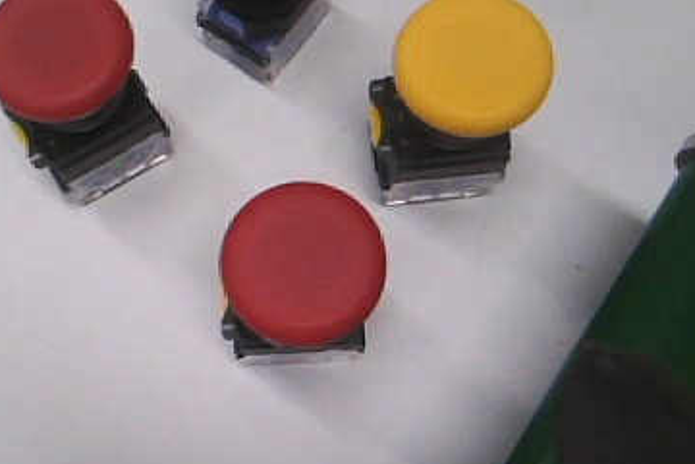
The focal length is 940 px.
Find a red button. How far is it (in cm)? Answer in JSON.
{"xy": [302, 263], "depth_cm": 21.5}
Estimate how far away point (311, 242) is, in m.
0.22
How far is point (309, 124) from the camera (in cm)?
30.4
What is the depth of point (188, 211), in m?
0.30
